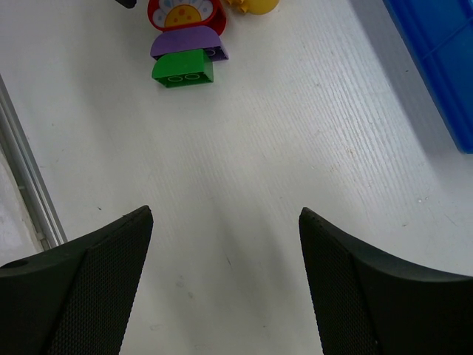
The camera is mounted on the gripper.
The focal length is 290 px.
Distance the end effector must still advance to draw even with the green lego near 186,68?
A. 31.1 cm B. 7.1 cm C. 3.4 cm D. 14.8 cm
Answer:
D. 14.8 cm
The green lego near 186,68, left or right of the fingertips, and how much?
A. left: 3.7 cm B. right: 3.7 cm
Answer:
A. left: 3.7 cm
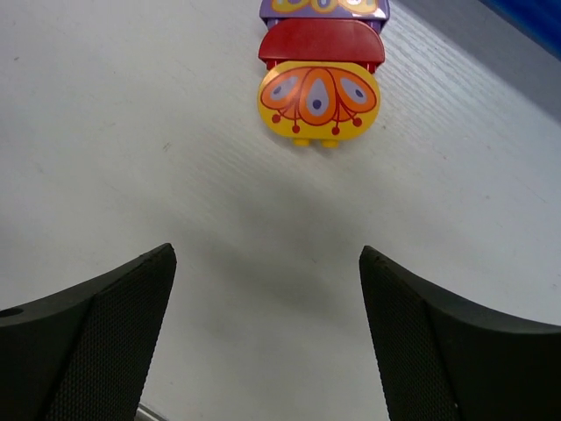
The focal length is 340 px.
Distance the end effector must still advance to draw even with the purple lego near 273,15?
A. 6.8 cm B. 15.3 cm C. 10.2 cm
Answer:
C. 10.2 cm
The purple lego near 273,15, left or right of the fingertips, and how much?
Answer:
Right: 0.2 cm.
